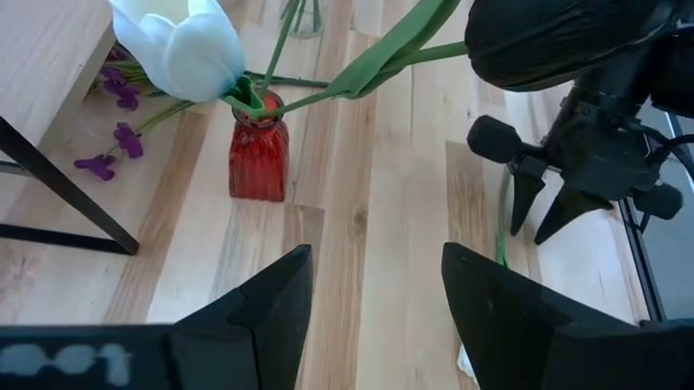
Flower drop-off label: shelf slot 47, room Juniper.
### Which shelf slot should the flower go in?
The flower should go in shelf slot 47.

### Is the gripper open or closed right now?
The gripper is open, with a wide gap between its two black fingers.

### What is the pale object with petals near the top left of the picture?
It is a white tulip.

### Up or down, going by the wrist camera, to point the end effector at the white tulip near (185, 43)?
up

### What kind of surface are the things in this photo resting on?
They are on a light wooden surface made of planks in different shades.

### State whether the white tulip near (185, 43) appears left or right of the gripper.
left

